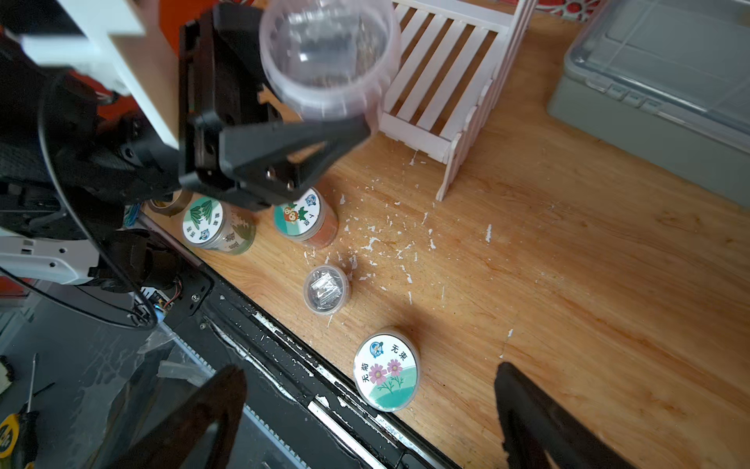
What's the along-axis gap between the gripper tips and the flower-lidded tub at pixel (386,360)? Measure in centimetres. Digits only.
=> 16.0
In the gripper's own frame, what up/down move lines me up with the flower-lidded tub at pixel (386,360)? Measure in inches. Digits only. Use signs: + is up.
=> -7.6
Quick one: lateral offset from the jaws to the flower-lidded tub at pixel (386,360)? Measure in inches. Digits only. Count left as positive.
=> -0.9
